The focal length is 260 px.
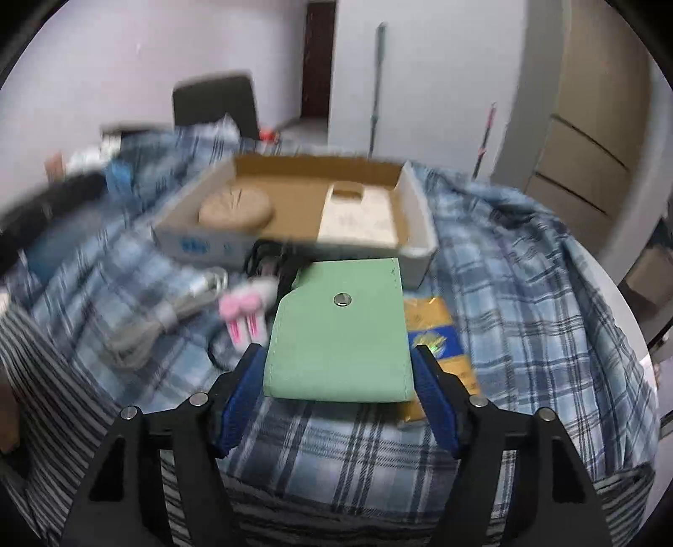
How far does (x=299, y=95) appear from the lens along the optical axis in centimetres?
324.1

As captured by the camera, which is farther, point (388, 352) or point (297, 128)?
point (297, 128)

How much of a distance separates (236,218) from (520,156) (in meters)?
1.178

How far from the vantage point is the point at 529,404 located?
0.135 meters

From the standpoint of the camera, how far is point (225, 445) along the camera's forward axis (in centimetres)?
6.2

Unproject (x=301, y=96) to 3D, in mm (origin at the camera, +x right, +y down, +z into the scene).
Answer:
(-537, -2903, 3302)

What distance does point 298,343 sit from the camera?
0.124 m

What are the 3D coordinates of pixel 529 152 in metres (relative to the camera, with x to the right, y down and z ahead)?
(0.782, -0.518, 0.723)

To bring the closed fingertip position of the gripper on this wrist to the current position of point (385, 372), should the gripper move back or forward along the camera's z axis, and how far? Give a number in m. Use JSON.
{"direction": "back", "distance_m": 0.023}

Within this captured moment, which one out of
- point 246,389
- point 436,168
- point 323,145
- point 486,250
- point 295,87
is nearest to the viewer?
point 246,389

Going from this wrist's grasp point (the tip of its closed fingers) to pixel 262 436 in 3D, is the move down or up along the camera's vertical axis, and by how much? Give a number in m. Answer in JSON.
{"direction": "down", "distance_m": 0.051}

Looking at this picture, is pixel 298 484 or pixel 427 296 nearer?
pixel 298 484

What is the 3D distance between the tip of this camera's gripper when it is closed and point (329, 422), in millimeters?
45

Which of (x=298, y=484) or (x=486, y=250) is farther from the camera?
(x=486, y=250)

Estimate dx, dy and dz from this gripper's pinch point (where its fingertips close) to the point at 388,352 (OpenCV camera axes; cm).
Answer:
(2.3, -0.4, -1.6)

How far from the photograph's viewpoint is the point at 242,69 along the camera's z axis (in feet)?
6.069

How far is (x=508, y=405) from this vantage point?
128 mm

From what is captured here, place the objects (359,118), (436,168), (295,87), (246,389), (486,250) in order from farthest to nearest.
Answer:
1. (295,87)
2. (359,118)
3. (436,168)
4. (486,250)
5. (246,389)

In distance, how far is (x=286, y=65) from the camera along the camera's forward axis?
2536 mm

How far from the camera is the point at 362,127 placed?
1210mm

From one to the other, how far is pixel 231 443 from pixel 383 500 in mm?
95

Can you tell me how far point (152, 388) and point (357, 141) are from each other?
143.9 centimetres

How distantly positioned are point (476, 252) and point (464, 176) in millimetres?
176

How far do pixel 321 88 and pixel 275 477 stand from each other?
4.287 meters

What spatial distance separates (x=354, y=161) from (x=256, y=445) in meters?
0.318

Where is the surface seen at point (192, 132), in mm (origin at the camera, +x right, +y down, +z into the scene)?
(-228, -237, 316)

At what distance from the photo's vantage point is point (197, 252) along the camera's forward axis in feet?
0.657
